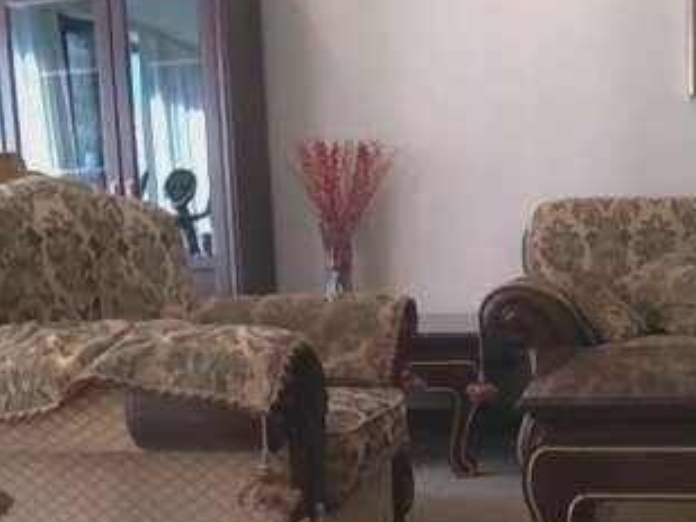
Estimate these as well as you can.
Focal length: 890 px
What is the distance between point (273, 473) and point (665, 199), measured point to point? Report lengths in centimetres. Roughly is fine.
236cm
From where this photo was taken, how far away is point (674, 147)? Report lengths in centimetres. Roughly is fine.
355cm
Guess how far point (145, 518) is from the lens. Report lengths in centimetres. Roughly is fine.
168cm
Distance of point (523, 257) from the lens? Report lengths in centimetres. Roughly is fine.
345cm
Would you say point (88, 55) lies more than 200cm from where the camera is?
yes
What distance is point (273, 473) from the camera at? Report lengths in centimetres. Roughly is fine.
147cm
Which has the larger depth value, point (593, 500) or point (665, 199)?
point (665, 199)
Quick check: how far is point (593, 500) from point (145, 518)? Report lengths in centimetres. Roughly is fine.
85cm
